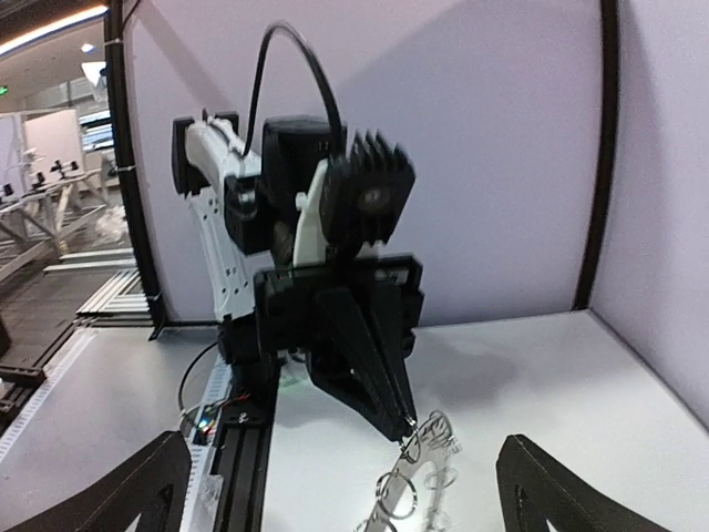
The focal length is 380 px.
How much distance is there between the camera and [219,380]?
2.084ft

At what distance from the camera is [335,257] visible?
8.35 inches

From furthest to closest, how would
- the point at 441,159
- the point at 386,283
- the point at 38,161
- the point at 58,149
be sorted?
the point at 58,149, the point at 38,161, the point at 441,159, the point at 386,283

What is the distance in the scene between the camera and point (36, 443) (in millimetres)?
440

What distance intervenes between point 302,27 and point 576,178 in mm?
654

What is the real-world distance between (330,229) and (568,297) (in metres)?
0.87

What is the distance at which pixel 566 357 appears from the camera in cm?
63.8

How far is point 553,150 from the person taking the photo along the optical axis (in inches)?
27.61

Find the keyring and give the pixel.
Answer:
(411, 451)

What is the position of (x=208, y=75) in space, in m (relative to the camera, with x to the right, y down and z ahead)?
(-0.250, -0.350, 0.606)

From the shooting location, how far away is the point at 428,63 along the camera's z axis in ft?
2.03

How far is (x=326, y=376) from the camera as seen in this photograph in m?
0.21

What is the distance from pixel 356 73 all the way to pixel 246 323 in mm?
467

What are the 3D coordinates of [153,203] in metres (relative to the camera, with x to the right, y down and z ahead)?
(-0.391, -0.129, 0.702)

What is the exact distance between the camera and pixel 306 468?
1.515ft

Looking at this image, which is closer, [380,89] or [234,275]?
[234,275]

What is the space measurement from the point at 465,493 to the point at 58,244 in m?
4.66

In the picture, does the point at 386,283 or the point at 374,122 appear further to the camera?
the point at 374,122
